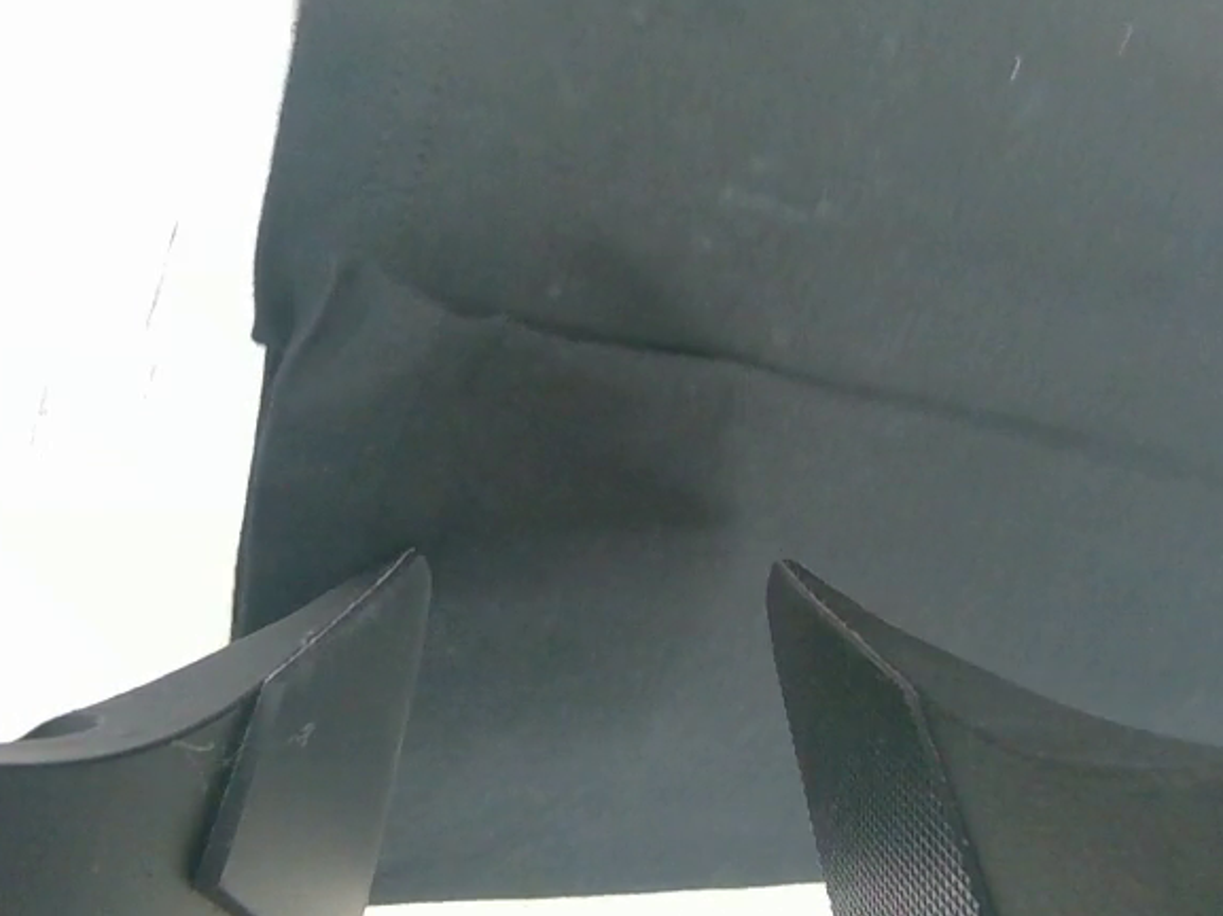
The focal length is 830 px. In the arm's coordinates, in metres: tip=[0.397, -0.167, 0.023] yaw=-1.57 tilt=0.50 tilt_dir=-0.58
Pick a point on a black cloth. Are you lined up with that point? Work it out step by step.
Black cloth: pixel (681, 274)
Going straight down, the gripper lands at: (579, 557)
Offset right in the image: about 0.018 m
Offset up in the image: about 0.051 m
Image right, in the arm's axes = (cos(yaw), sin(yaw)) = (cos(-1.57), sin(-1.57)) = (0.001, -1.000)
Image up, in the arm's axes = (-sin(yaw), cos(yaw)) = (1.000, 0.001)
Move = offset right * image right + offset up * image up = 0.018 * (0.001, -1.000) + 0.051 * (1.000, 0.001) = (0.051, -0.018) m
New position = tip + move = (0.397, -0.167) + (0.051, -0.018) = (0.448, -0.185) m
Length of the move = sqrt(0.051^2 + (-0.018)^2) = 0.054 m
Lined up (within 0.02 m)? 0.054 >= 0.02, so no
